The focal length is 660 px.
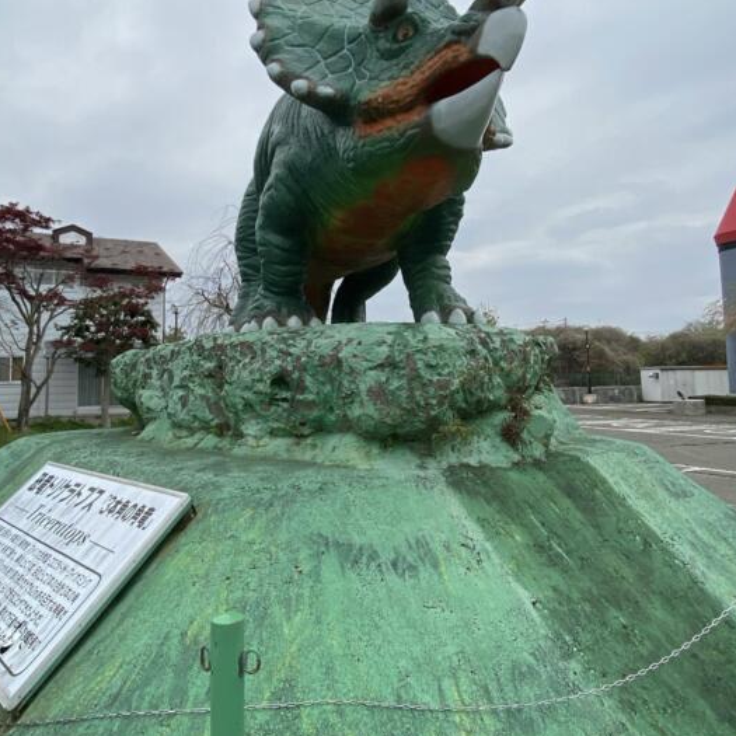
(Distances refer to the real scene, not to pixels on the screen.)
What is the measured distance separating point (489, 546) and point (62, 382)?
711 inches

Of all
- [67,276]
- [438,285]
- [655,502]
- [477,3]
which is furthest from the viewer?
[67,276]

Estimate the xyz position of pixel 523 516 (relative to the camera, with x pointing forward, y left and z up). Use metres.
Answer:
(2.76, -0.64, -0.62)

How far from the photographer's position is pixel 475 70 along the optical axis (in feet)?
8.93

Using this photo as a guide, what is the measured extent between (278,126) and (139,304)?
1375cm

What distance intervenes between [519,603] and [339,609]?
64 cm

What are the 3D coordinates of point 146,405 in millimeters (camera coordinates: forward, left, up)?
(4163, 1440, -248)

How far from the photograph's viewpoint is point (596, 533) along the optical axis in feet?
9.45

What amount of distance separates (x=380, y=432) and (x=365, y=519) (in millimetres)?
524

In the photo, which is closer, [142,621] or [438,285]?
[142,621]

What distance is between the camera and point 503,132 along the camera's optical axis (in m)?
3.48

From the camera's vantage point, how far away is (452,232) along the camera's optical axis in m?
3.97

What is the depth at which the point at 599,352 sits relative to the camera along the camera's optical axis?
1623 inches

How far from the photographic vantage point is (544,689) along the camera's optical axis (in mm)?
2060

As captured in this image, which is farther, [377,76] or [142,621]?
[377,76]

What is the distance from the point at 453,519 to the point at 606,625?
647mm

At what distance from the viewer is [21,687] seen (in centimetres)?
219

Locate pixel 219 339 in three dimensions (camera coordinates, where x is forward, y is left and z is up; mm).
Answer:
(3521, 810, 149)

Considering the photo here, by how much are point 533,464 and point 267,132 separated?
8.71ft

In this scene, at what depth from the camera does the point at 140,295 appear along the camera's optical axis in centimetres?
1649

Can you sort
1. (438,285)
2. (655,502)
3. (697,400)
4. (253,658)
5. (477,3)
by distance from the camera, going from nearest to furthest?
(253,658) < (477,3) < (655,502) < (438,285) < (697,400)

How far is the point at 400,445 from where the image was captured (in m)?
2.96

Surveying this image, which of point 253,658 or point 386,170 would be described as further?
point 386,170
